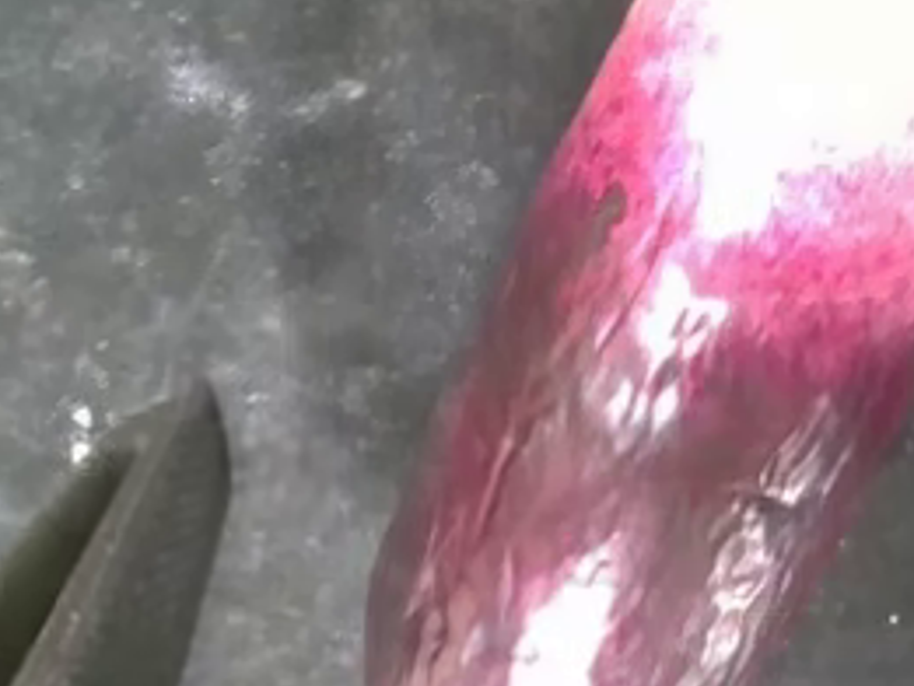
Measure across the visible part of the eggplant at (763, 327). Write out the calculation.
Physical span ≈ 3.8 cm
Edges: (529, 210), (905, 398)
Apparent span = sqrt((905 - 529)^2 + (398 - 210)^2) = 420 px
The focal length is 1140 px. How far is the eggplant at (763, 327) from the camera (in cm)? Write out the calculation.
Depth = focal length * physical span / apparent span = 1140 * 3.8 / 420 = 10.3 cm
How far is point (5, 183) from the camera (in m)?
0.129
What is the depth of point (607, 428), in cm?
10.0
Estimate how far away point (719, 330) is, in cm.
9.5
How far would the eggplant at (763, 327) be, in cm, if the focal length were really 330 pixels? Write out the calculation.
Depth = focal length * physical span / apparent span = 330 * 3.8 / 420 = 3.0 cm
